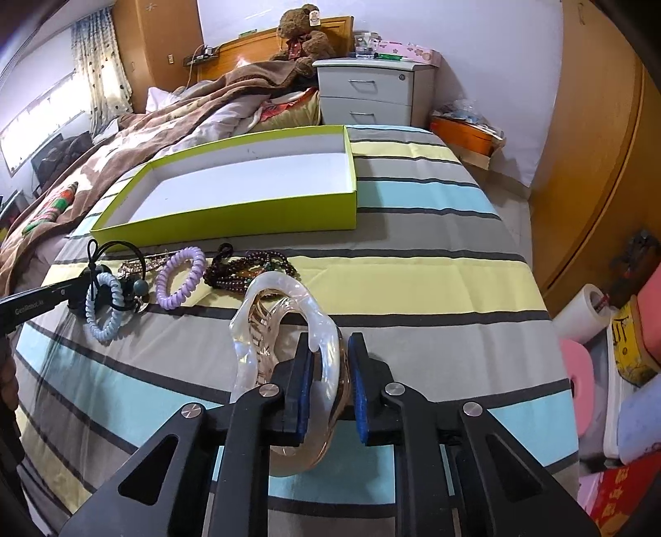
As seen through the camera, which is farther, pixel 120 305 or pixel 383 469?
pixel 120 305

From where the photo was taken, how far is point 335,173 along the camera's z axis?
239 mm

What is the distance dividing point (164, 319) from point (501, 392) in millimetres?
214

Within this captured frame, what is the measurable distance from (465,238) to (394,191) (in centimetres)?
7.8

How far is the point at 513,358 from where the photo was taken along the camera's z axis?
0.373 ft

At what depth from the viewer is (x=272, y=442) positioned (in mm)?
64

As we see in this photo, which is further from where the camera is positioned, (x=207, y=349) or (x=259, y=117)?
(x=259, y=117)

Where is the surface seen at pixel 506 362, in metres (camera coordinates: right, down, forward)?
(0.101, 0.048, 0.114)

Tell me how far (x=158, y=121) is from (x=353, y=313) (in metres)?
1.443

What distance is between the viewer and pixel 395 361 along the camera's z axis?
0.123m

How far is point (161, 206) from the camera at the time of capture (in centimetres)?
23.3

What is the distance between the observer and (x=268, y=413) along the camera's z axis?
69 millimetres

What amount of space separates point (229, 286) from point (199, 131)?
0.659m

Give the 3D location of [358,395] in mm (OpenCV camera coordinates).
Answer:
(10, 39, 77)

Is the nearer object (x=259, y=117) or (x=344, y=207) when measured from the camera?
(x=344, y=207)

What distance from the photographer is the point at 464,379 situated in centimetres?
11.2

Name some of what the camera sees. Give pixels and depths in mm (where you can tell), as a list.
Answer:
- wooden wardrobe (599,165)
- purple coil tie (180,277)
- white nightstand (368,95): 753 mm
- dark bead bracelet (248,273)

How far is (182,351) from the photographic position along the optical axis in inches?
5.21
